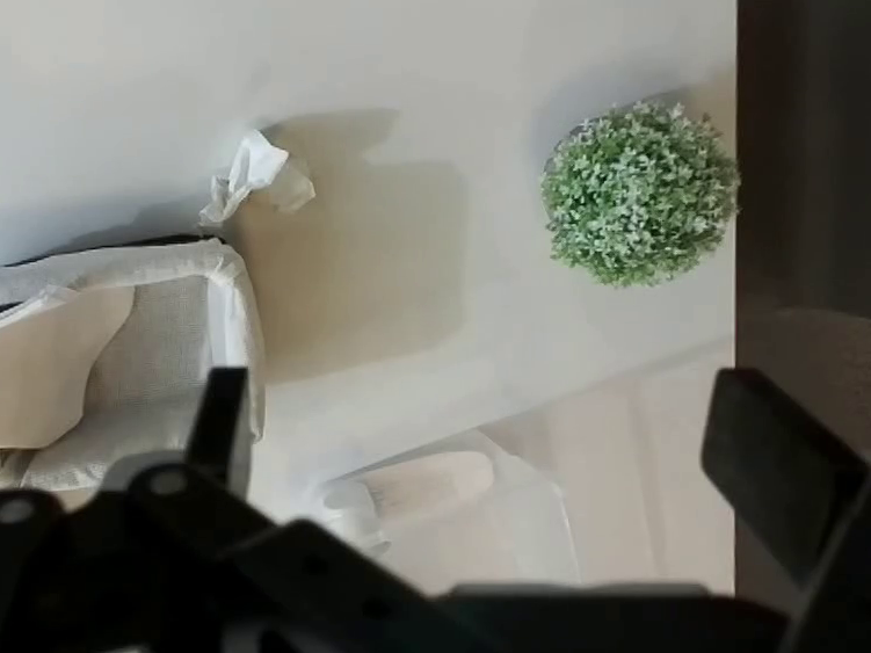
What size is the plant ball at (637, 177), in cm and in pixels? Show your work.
True size ≈ 11.6 cm
Edges: (623, 106), (658, 283)
Size in pixels = √((658 − 623)² + (283 − 106)²) = 180 px
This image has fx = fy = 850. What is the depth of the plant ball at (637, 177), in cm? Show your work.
Distance = focal length × true size / size in pixels = 850 × 11.6 / 180 = 54.8 cm
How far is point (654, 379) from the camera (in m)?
0.71
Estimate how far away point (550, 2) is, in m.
0.58
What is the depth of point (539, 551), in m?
0.75
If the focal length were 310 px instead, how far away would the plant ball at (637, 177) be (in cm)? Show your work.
Distance = focal length × true size / size in pixels = 310 × 11.6 / 180 = 20.0 cm
